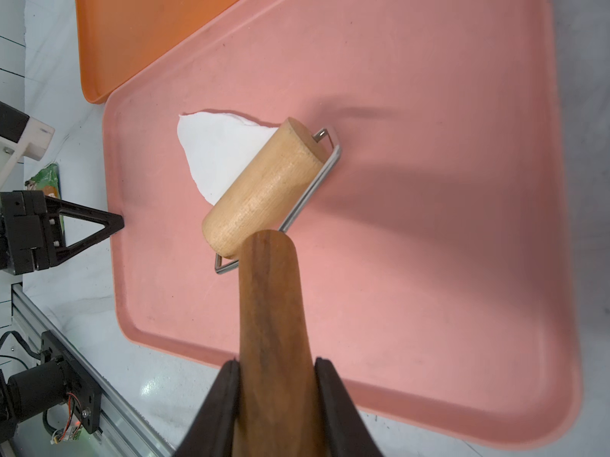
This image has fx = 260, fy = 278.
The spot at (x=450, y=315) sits 0.150 meters from the camera.
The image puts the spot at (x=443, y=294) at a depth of 0.150 meters.
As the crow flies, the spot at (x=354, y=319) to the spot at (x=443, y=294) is 0.054 meters.
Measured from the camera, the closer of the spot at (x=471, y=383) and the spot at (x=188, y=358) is the spot at (x=471, y=383).
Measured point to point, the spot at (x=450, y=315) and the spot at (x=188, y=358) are 0.219 meters apart.
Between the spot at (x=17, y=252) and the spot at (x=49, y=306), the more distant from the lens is the spot at (x=49, y=306).
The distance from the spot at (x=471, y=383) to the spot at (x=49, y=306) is 0.595 meters.
